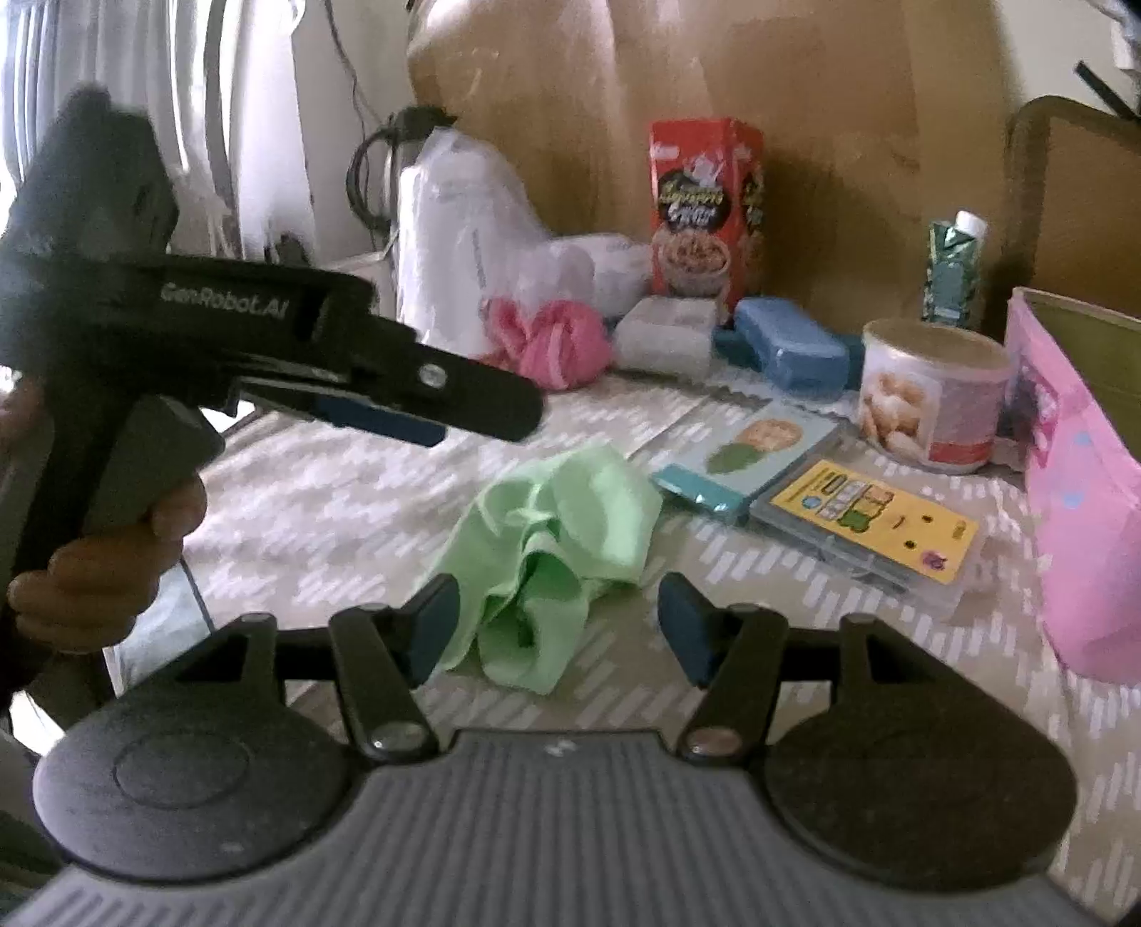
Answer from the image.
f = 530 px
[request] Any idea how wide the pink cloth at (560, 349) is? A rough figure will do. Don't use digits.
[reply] Seven centimetres.
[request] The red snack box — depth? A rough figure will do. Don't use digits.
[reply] Thirty-nine centimetres.
